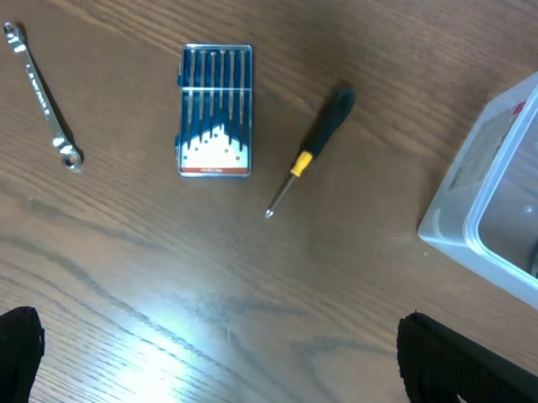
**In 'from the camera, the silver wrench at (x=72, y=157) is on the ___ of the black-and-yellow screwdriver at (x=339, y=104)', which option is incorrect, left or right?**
Right.

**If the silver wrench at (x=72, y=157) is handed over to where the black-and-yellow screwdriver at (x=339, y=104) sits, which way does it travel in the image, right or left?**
Right.

